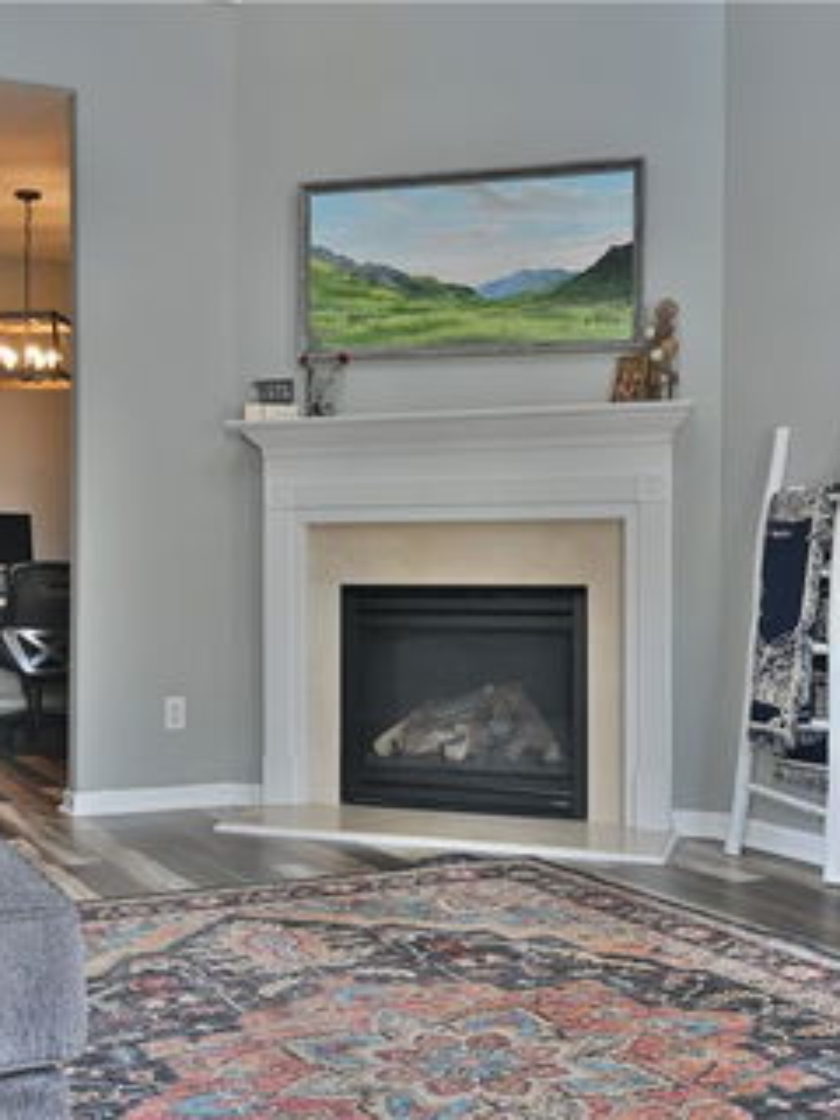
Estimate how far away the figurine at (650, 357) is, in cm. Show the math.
Opposite edges: (664, 298), (662, 400)
True span: about 35.4 cm
Span in the image = sqrt((664 - 662)^2 + (400 - 298)^2) = 102 px
Focal length: about 1310 px
Depth = focal length * true span / span in the image = 1310 * 35.4 / 102 = 454.6 cm
